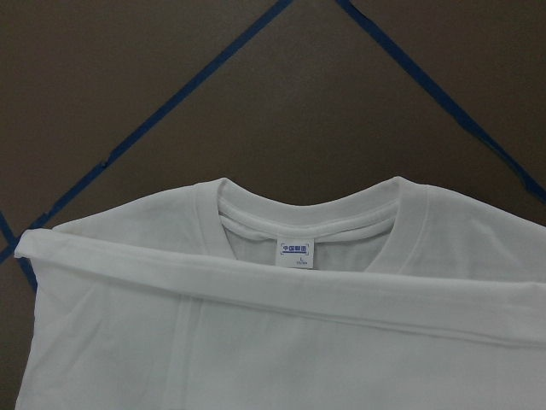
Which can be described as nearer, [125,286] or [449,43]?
[449,43]

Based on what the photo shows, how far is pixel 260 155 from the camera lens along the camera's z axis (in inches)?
13.59

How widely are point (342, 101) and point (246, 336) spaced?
0.695 ft

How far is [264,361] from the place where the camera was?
317 mm

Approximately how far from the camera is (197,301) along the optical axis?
337mm

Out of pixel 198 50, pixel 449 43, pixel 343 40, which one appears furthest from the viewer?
pixel 198 50

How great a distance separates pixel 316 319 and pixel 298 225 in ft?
0.252

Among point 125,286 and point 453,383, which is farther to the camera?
point 125,286

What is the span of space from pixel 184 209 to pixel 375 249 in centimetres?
16.7

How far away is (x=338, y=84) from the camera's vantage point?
0.338 metres

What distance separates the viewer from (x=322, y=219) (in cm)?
32.5

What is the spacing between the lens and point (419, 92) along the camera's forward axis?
32.1 cm

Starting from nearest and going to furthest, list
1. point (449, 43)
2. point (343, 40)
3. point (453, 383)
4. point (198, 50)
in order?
point (453, 383) < point (449, 43) < point (343, 40) < point (198, 50)

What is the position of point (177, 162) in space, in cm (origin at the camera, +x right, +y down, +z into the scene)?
(-8.8, -3.8, 36.1)

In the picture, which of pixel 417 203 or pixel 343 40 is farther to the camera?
pixel 343 40

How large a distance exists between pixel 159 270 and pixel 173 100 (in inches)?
6.23

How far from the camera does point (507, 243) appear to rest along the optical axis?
0.290m

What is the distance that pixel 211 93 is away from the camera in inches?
14.37

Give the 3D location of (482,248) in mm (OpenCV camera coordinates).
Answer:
(155, 33, 293)

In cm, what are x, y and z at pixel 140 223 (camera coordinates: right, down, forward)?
(-12.1, 1.8, 35.8)

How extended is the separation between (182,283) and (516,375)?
26.4cm

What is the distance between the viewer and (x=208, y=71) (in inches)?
14.53

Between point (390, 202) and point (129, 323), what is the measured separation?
24.8 centimetres
